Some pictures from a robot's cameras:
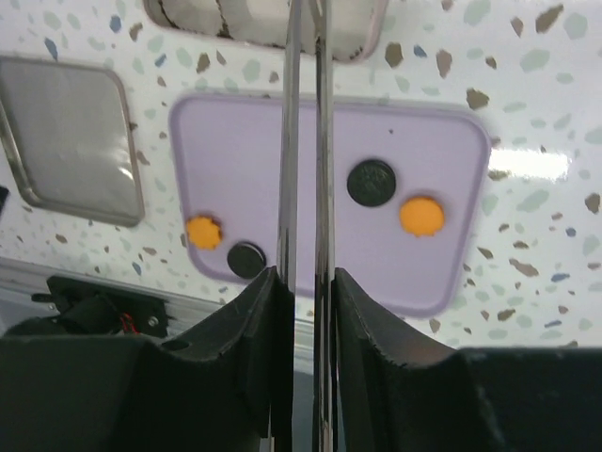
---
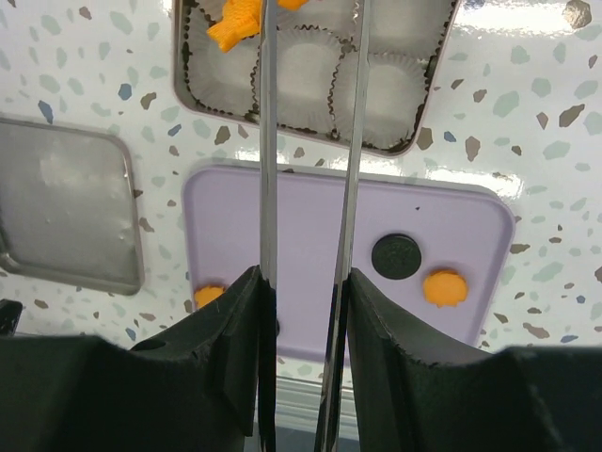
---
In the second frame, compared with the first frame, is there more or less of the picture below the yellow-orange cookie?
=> Less
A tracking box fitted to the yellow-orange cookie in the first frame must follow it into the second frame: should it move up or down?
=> Down
